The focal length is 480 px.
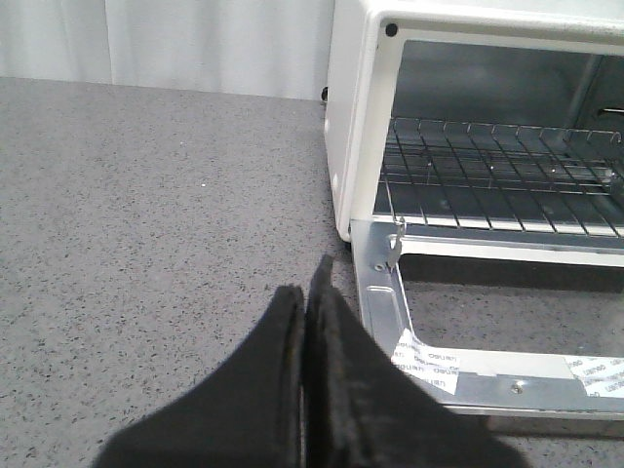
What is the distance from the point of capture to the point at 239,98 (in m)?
0.708

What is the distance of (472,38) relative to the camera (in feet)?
0.979

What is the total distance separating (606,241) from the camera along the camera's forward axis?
0.391 meters

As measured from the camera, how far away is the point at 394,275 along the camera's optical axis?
336mm

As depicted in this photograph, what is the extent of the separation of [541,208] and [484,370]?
0.244 meters

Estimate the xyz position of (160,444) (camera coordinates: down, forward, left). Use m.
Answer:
(0.027, 0.055, 0.017)

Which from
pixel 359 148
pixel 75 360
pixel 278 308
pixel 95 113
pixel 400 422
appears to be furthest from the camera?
pixel 95 113

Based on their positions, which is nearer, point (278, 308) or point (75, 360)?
point (278, 308)

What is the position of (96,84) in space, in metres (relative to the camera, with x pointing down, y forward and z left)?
(-0.188, 0.707, 0.318)

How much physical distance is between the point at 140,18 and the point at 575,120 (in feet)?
1.924

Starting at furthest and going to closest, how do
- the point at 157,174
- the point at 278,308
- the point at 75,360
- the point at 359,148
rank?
the point at 157,174, the point at 359,148, the point at 75,360, the point at 278,308

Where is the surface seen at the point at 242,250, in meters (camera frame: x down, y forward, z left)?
(0.032, 0.409, 0.060)

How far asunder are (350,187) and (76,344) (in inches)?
8.57

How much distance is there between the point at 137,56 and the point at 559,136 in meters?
0.575

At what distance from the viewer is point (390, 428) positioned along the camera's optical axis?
6.2cm

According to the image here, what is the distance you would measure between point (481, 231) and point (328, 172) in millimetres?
204

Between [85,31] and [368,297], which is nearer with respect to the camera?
[368,297]

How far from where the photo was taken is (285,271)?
1.279 ft

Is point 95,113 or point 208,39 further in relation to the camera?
point 208,39

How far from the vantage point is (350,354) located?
85 mm

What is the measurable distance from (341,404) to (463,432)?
0.056 feet

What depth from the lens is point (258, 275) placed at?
38.3 centimetres

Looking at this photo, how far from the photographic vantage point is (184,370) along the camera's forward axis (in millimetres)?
302
